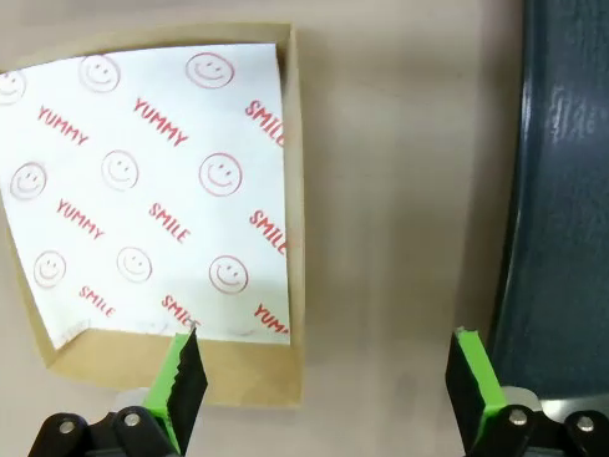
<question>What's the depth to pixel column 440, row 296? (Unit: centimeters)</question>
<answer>That's 18.5 cm.</answer>
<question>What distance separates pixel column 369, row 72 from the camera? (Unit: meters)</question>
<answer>Close to 0.162 m.</answer>
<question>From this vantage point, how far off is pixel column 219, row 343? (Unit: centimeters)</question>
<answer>Around 20.3 cm.</answer>
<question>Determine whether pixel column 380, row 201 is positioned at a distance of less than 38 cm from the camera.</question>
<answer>Yes</answer>
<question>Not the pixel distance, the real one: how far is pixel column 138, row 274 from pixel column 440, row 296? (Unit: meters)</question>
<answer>Roughly 0.135 m in a straight line.</answer>
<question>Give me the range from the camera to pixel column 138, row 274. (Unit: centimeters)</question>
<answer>19.9 cm from the camera.</answer>
